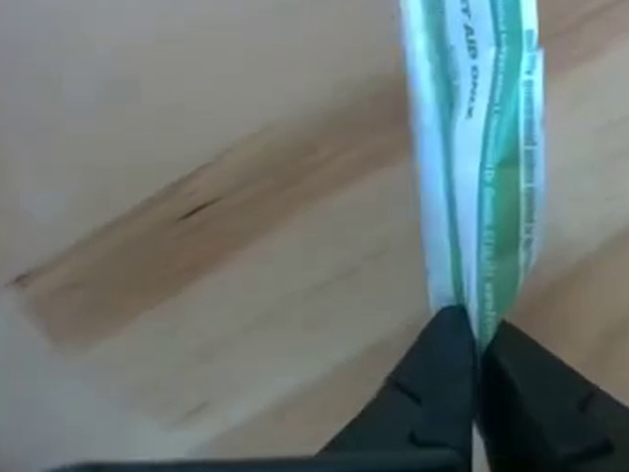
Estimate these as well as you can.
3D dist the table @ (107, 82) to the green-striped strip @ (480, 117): 6.3 cm
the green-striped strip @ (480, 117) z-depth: 9.2 cm
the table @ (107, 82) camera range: 10.9 cm
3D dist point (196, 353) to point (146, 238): 2.3 cm
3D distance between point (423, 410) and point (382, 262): 4.3 cm
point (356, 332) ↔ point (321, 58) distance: 4.9 cm
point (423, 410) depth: 6.8 cm
